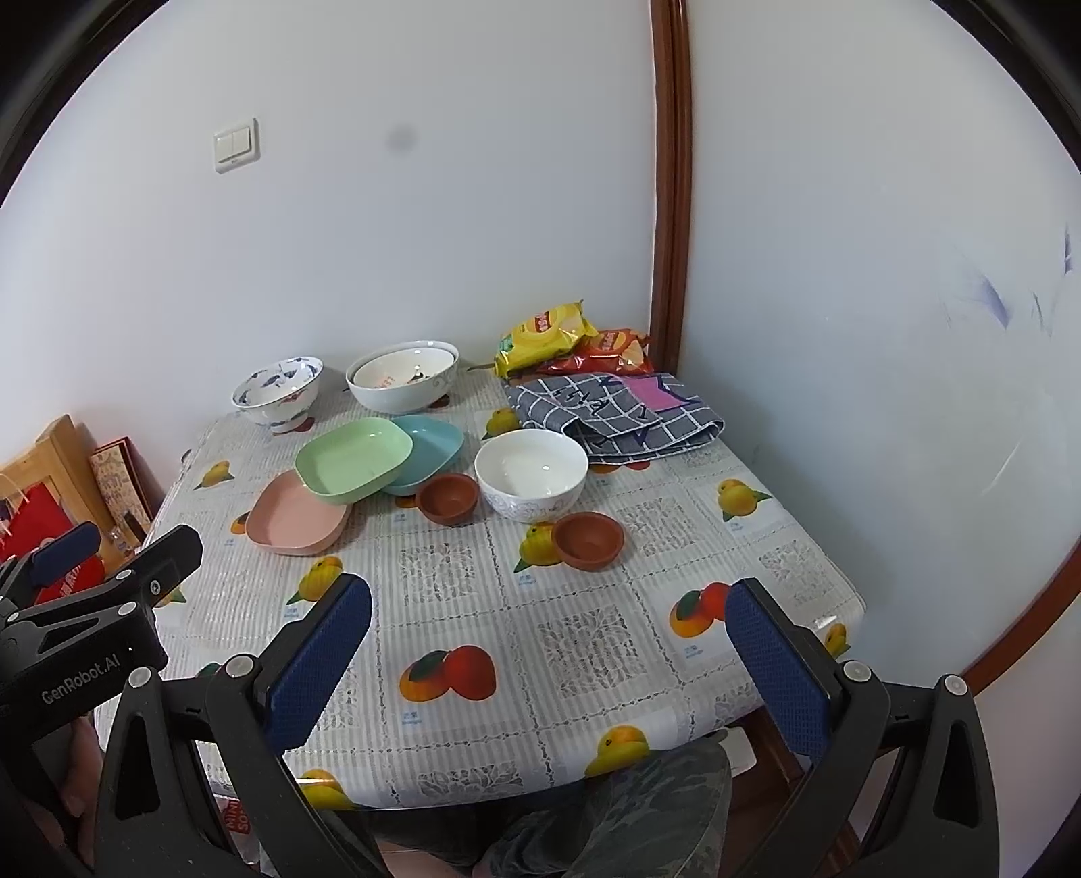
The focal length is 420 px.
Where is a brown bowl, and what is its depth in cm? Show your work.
Pixel: (587, 541)
Edge pixels: (552, 541), (623, 541)
Size in the image = 623 − 552 = 71 px
Physical size ≈ 6.9 cm
Distance from the camera = focal length × physical size ÷ size in the image = 420 × 6.9 ÷ 71 = 40.8 cm
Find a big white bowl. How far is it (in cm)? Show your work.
Pixel: (531, 473)
Edge pixels: (477, 475), (586, 475)
Size in the image = 586 − 477 = 109 px
Physical size ≈ 11.8 cm
Distance from the camera = focal length × physical size ÷ size in the image = 420 × 11.8 ÷ 109 = 45.5 cm
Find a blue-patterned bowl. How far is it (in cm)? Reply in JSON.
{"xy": [294, 394], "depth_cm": 55.8}
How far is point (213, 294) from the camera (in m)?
0.547
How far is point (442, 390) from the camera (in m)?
0.633
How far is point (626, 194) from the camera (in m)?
0.683
